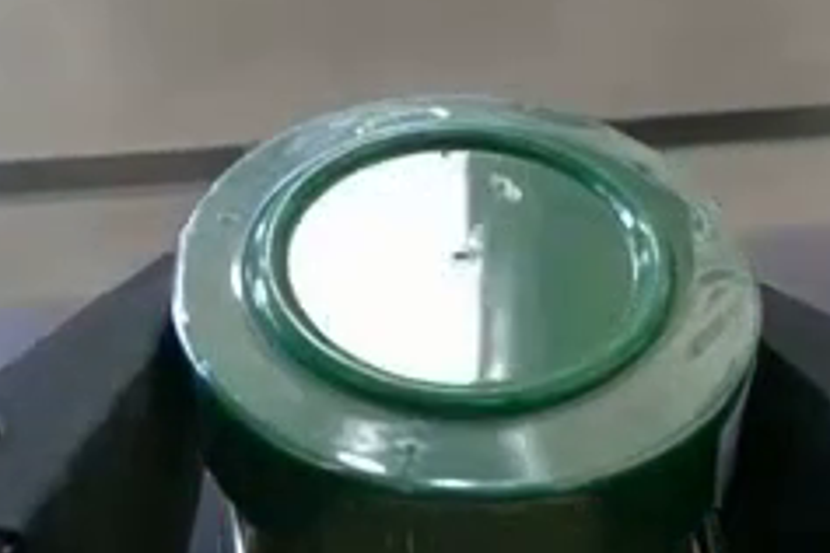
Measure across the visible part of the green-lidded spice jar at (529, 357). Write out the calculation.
True span ≈ 4.1 cm
Opposite edges: (190, 357), (751, 357)
Span in pixels = 751 - 190 = 561 px
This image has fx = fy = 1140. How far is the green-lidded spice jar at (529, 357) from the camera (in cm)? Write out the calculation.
Depth = focal length × true span / span in pixels = 1140 × 4.1 / 561 = 8.3 cm
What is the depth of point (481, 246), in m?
0.09
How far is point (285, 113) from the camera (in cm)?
171.6
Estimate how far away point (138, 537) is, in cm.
7.9
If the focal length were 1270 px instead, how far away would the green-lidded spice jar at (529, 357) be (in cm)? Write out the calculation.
Depth = focal length × true span / span in pixels = 1270 × 4.1 / 561 = 9.3 cm
